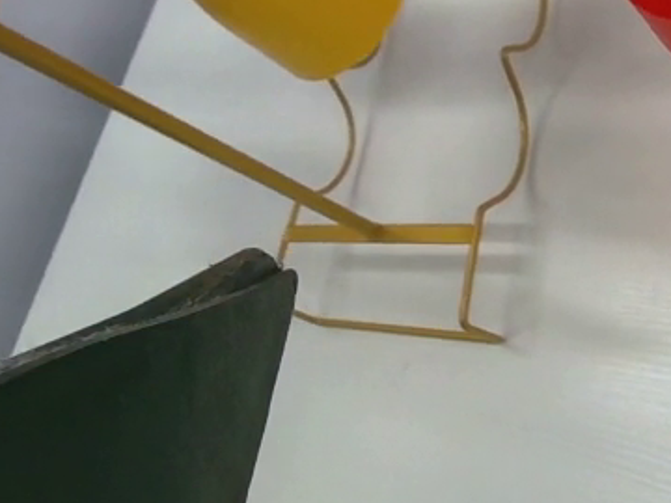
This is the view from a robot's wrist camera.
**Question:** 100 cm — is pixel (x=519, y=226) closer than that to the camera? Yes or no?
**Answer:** yes

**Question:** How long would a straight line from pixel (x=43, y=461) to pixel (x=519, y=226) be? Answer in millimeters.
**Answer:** Somewhere around 432 mm.

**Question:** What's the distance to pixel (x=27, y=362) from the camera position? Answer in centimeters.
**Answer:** Estimated at 10.0 cm.

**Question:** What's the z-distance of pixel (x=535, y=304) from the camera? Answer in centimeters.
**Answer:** It's 46.6 cm away.

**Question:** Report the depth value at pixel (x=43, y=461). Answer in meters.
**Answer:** It's roughly 0.081 m from the lens.

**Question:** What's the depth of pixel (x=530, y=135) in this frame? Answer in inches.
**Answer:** About 19.8 in from the camera.

